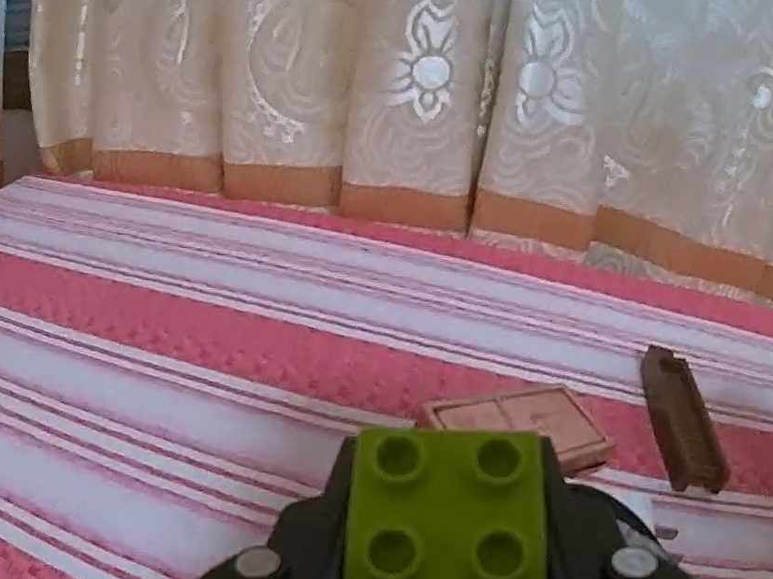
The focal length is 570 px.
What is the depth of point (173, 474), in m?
0.19
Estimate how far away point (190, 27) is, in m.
0.34
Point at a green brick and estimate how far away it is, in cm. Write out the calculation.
Pixel: (444, 510)
Opposite edges: (347, 522), (545, 522)
Span in the image = 545 - 347 = 198 px
Physical span ≈ 3.2 cm
Distance from the camera = focal length × physical span / span in the image = 570 × 3.2 / 198 = 9.2 cm
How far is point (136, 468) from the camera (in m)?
0.19
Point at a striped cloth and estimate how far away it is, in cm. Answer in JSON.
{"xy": [85, 383], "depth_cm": 21.8}
